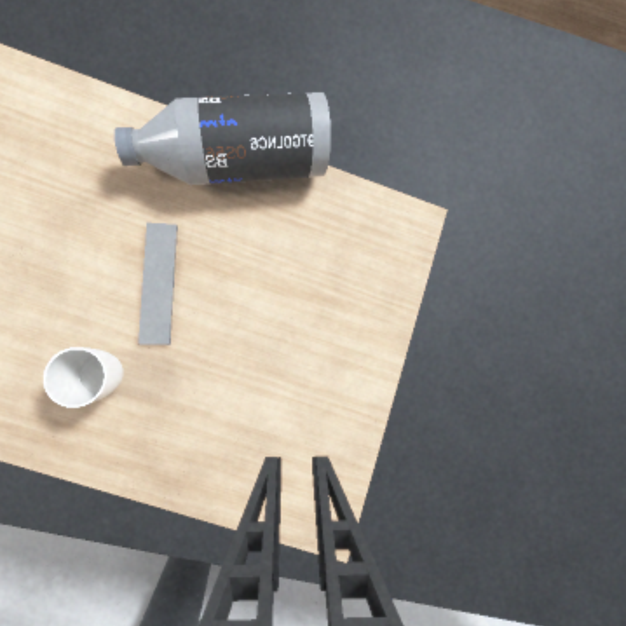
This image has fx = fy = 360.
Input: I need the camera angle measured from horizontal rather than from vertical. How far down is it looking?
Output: roughly 79 deg
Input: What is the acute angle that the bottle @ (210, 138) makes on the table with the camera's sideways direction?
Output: roughly 7 deg
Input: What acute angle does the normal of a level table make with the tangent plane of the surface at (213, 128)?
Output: roughly 76 deg
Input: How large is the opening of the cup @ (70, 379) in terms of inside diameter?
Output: roughly 1.7 inches
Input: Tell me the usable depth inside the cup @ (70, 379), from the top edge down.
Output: roughly 1.8 inches
